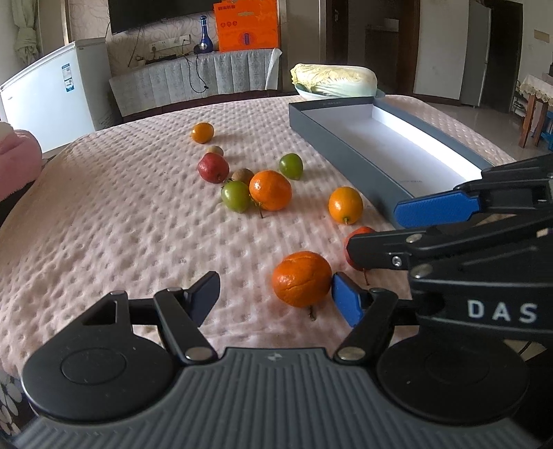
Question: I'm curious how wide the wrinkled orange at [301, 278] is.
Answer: roughly 36 mm

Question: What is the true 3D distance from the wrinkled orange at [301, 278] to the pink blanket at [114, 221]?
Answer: 217 mm

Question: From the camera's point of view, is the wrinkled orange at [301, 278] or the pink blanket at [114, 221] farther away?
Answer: The farther one is the pink blanket.

